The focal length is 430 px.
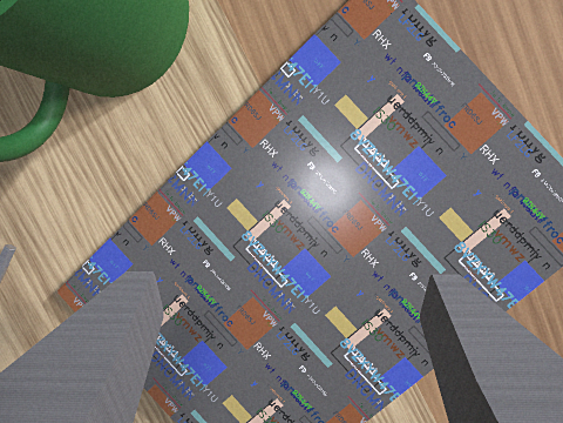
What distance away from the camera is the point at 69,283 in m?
0.210

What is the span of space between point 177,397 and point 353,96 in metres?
0.165

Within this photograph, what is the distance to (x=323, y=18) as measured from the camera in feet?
0.645

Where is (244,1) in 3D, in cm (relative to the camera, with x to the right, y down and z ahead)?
(-1.7, -9.8, 20.0)

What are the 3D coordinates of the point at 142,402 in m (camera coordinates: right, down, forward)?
(-0.072, 0.099, 0.223)

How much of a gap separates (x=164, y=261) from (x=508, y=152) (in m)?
0.161

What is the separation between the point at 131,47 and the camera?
0.168m

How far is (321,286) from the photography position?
19.6cm

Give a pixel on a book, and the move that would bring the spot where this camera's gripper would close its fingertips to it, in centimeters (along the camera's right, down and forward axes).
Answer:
(343, 226), offset (2.5, -1.5, 8.2)

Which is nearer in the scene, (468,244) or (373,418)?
(468,244)

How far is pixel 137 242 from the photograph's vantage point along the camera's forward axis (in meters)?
0.204

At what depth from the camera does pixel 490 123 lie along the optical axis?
0.182 m

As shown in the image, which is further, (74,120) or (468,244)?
(74,120)

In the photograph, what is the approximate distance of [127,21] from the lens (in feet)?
0.508

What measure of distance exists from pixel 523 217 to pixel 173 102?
0.167 metres

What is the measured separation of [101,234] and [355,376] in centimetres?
14.3

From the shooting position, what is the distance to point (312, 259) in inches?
7.70
